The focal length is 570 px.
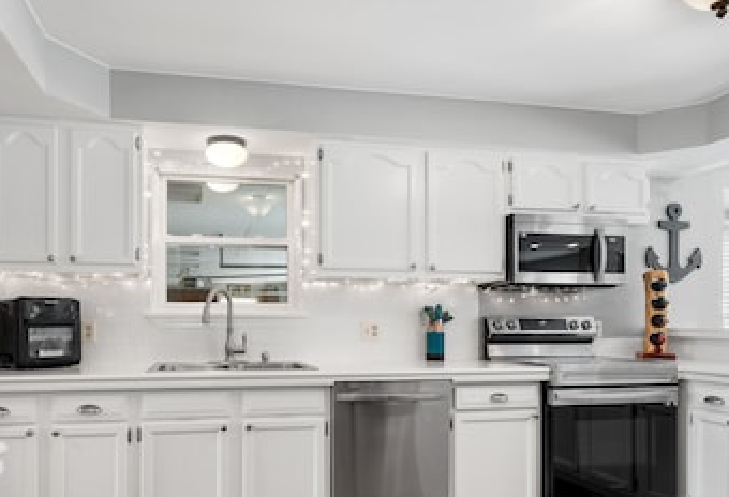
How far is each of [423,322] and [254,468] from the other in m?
1.53

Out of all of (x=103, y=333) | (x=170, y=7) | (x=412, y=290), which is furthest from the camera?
(x=412, y=290)

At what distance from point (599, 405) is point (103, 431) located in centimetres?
265

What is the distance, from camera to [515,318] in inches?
153

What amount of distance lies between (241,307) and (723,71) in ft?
9.67

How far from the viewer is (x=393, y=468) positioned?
2.87m

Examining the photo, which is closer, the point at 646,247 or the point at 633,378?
the point at 633,378

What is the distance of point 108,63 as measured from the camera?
2.94 meters

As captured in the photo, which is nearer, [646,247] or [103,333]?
[103,333]

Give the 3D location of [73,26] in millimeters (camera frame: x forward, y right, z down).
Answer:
(2598, -1343, -1004)

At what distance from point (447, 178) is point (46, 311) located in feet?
7.87

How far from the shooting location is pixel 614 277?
3.88 meters

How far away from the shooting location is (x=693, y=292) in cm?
443

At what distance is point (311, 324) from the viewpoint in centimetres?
351

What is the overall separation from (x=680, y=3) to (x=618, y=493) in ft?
8.00

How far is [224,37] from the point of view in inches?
110

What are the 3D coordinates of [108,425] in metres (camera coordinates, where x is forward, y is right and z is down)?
(2.45, -1.21, 0.83)

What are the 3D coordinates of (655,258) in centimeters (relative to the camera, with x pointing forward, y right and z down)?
(431, 197, 11)

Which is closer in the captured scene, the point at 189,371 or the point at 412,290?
the point at 189,371

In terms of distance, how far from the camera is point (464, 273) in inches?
140

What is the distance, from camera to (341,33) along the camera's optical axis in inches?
111

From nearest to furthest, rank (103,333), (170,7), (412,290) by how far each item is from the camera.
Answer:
(170,7), (103,333), (412,290)

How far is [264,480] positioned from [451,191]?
2.01 meters
